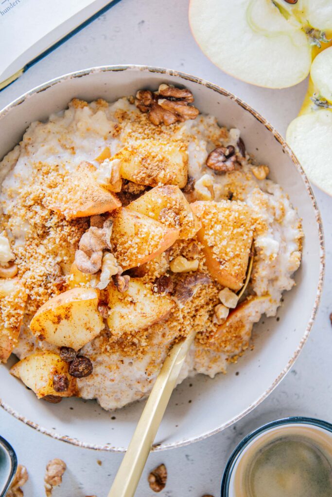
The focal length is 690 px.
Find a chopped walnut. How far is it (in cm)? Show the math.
Pixel: (166, 105)
Edge pixels: (135, 101), (198, 109)
Size in the image = √((198 - 135)² + (109 - 101)²) = 64 px
True size ≈ 3.1 cm
Distance from the camera = focal length × true size / size in the image = 690 × 3.1 / 64 = 33.4 cm
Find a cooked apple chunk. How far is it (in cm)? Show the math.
Pixel: (225, 239)
Edge pixels: (219, 202), (235, 289)
Size in the image = √((235 - 219)² + (289 - 202)²) = 88 px
True size ≈ 4.2 cm
Distance from the camera = focal length × true size / size in the image = 690 × 4.2 / 88 = 32.9 cm
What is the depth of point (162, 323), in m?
0.333
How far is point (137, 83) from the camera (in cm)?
34.5
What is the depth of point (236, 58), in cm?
34.8
